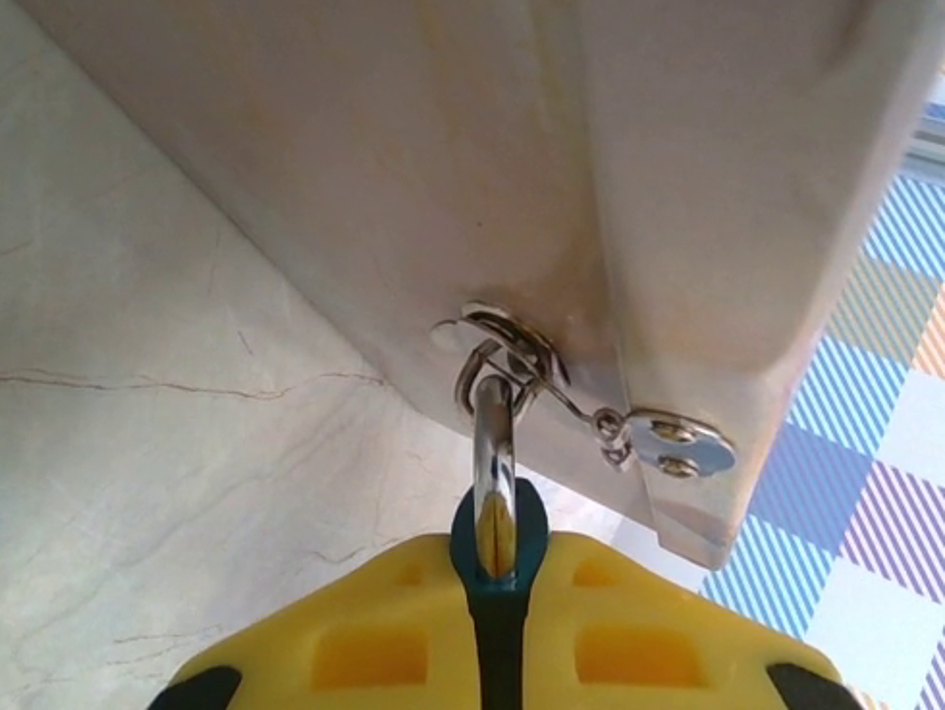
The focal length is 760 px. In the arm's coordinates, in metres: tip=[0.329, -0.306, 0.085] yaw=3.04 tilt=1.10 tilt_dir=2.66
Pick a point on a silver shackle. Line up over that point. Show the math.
Silver shackle: at (494, 456)
Where the gripper would land: (133, 388)
Error right in the picture: about 0.006 m
Error up in the picture: about 0.018 m (measured parallel to the ground, though from here the point appears below the landing spot)
Picture right, in the arm's axes = (cos(yaw), sin(yaw)) = (cos(3.04), sin(3.04)) = (-0.995, 0.101)
Picture up, in the arm's axes = (-sin(yaw), cos(yaw)) = (-0.101, -0.995)
Move = error right * picture right + error up * picture up = 0.006 * (-0.995, 0.101) + 0.018 * (-0.101, -0.995) = (-0.008, -0.017) m
New position = tip + move = (0.329, -0.306) + (-0.008, -0.017) = (0.321, -0.323) m
Distance to move = sqrt((-0.008)^2 + (-0.017)^2) = 0.019 m
Lined up before the move (within 0.02 m)? 0.019 < 0.02, so yes
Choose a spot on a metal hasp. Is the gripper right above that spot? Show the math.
Metal hasp: at (515, 352)
Where the gripper would land: (133, 388)
Error right in the picture: about 0.018 m
Error up in the picture: about 0.022 m
Picture right, in the arm's axes = (cos(yaw), sin(yaw)) = (cos(3.04), sin(3.04)) = (-0.995, 0.101)
Picture up, in the arm's axes = (-sin(yaw), cos(yaw)) = (-0.101, -0.995)
Move = error right * picture right + error up * picture up = 0.018 * (-0.995, 0.101) + 0.022 * (-0.101, -0.995) = (-0.020, -0.020) m
New position = tip + move = (0.329, -0.306) + (-0.020, -0.020) = (0.309, -0.326) m
Distance to move = sqrt((-0.020)^2 + (-0.020)^2) = 0.028 m
Lined up (within 0.02 m)? 0.028 >= 0.02, so no
